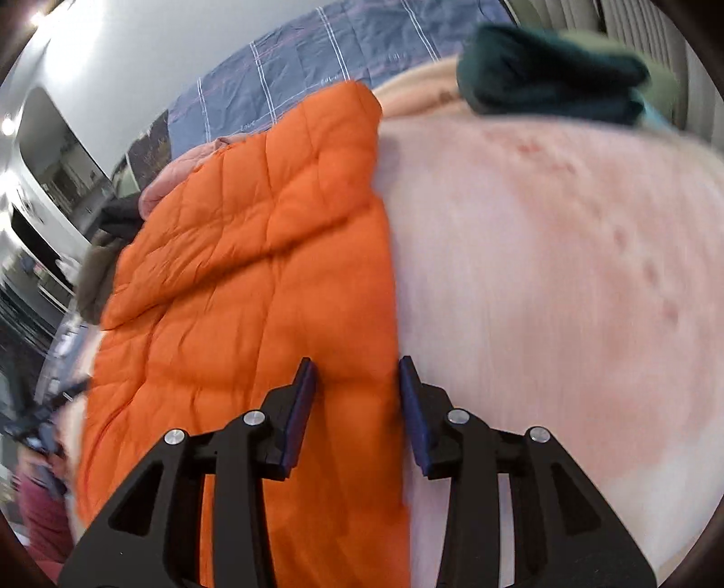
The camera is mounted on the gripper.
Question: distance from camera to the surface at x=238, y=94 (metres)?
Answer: 0.86 metres

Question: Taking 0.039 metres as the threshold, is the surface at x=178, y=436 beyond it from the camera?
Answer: yes

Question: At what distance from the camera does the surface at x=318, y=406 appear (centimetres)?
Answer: 11 centimetres

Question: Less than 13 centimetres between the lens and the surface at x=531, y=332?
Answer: yes

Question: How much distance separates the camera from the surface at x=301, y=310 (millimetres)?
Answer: 136 millimetres

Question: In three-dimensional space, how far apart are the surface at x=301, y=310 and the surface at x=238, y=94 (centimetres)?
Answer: 120 centimetres

